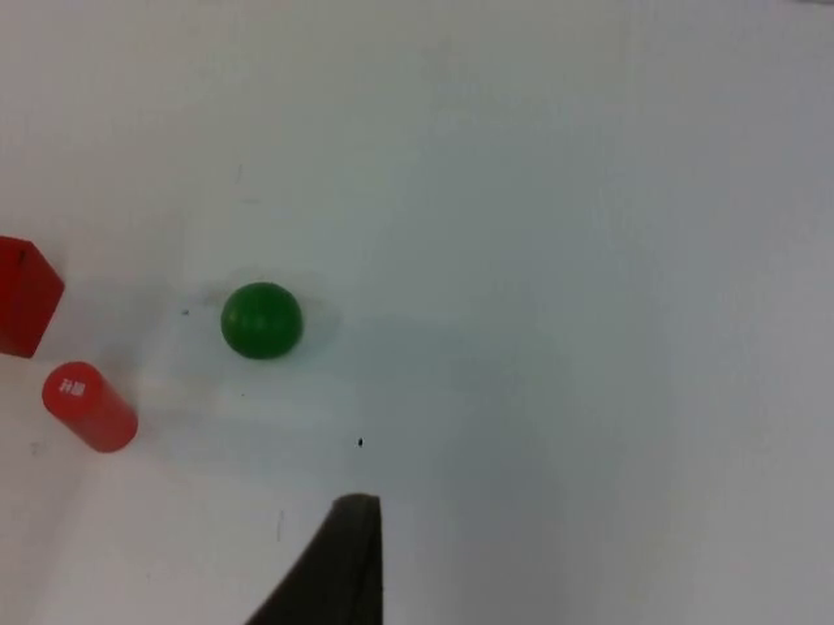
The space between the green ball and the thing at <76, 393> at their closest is 61 millimetres.
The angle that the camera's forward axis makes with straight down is 28 deg.
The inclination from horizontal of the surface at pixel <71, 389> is 2 deg.
